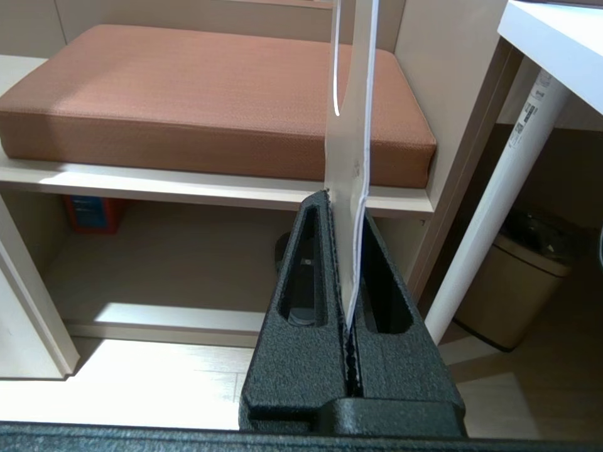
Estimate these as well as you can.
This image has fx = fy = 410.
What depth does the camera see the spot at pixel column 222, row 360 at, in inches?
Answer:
33.9 in.
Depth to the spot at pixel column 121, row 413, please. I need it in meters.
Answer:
0.761 m.
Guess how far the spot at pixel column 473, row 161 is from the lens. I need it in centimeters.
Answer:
57.0 cm.
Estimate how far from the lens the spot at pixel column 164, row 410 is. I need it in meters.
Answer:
0.775 m.
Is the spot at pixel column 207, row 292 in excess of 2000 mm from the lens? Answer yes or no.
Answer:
No.
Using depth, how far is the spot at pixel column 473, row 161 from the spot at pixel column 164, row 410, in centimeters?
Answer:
70.6 cm.
